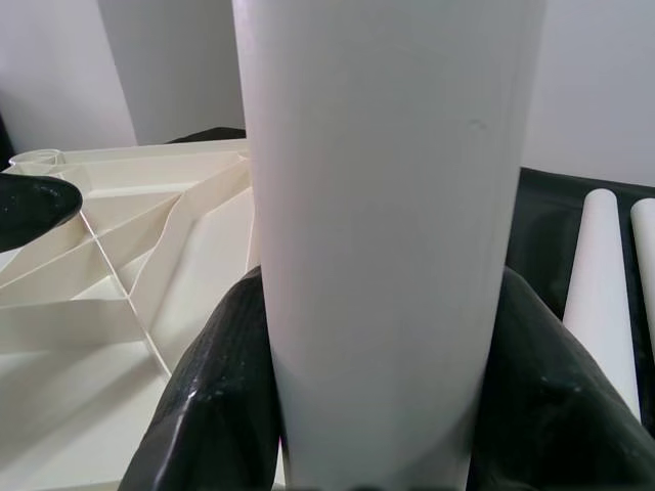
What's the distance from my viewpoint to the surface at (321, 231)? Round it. 5 cm, roughly.
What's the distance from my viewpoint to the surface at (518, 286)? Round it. 7 cm, roughly.
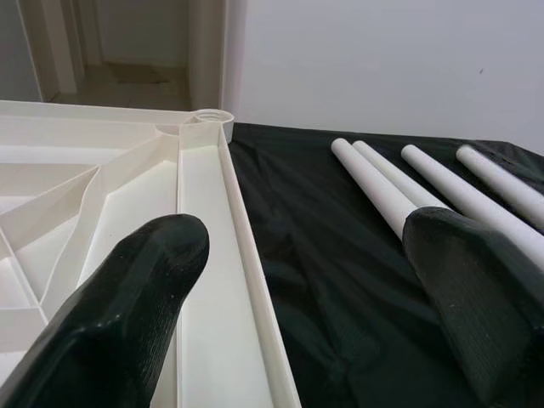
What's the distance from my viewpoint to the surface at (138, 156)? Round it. 31 cm, roughly.
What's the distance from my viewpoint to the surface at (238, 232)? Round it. 26 cm, roughly.
